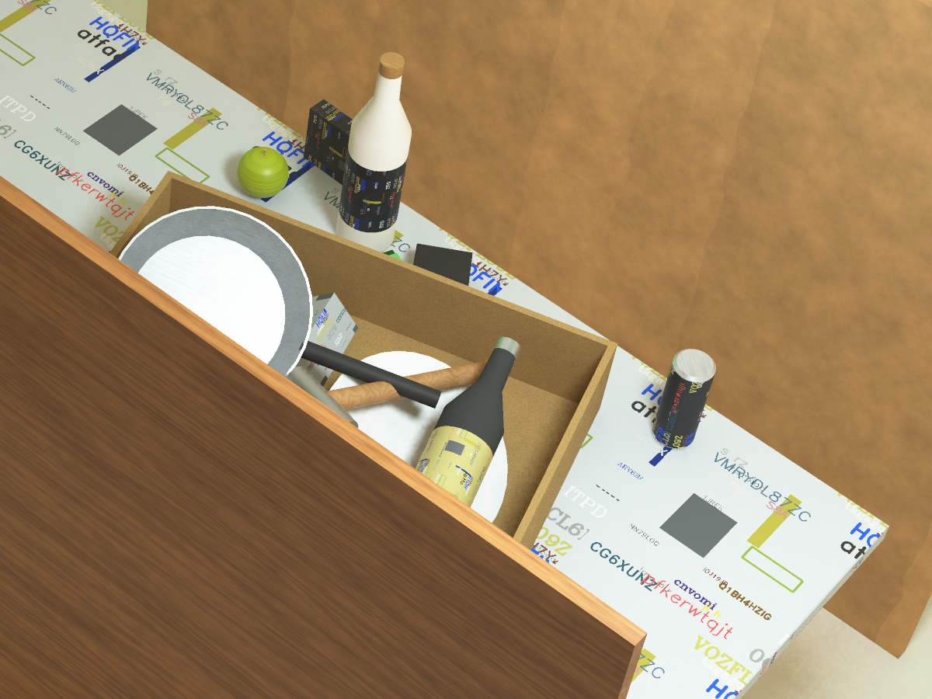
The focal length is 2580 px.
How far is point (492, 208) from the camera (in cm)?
379.0
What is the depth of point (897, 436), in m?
3.515
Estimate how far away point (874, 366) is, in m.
3.468
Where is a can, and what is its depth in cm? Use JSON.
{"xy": [683, 398], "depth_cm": 309.8}
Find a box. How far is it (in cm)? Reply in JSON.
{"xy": [328, 139], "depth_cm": 336.3}
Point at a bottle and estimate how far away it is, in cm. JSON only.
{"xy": [376, 162], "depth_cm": 319.7}
